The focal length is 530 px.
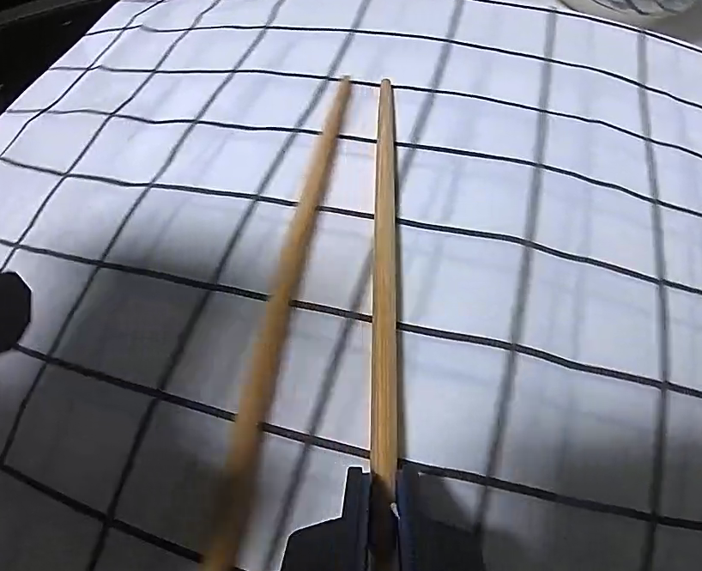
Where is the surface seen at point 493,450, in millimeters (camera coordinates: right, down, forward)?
(36, 41, 125)

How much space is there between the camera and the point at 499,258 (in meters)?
0.160

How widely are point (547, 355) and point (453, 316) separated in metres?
0.029

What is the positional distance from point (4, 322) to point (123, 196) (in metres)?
0.103

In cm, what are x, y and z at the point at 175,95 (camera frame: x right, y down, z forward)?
(-8.3, -9.2, 23.0)

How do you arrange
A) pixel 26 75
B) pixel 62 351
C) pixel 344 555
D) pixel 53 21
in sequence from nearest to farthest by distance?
pixel 344 555
pixel 62 351
pixel 26 75
pixel 53 21

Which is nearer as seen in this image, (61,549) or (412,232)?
(61,549)

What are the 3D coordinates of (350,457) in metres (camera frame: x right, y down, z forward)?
(0.000, 0.043, 0.128)

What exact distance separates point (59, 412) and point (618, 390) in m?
0.165

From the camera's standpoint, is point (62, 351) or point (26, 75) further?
point (26, 75)

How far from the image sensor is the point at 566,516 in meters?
0.113

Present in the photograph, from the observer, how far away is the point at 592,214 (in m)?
0.169

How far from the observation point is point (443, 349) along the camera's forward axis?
0.144 meters

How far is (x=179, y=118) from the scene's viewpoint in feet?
0.717

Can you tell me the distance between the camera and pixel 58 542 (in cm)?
11.8

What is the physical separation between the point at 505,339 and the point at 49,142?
0.218 meters

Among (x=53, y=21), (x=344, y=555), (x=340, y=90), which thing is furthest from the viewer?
(x=53, y=21)

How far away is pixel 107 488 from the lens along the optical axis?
0.127m

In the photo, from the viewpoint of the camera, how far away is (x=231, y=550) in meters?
0.115

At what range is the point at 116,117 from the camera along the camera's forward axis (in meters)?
0.224

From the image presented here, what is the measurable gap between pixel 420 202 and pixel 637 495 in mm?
114

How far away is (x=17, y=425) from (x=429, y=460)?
128 millimetres

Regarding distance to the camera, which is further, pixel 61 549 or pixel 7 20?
pixel 7 20
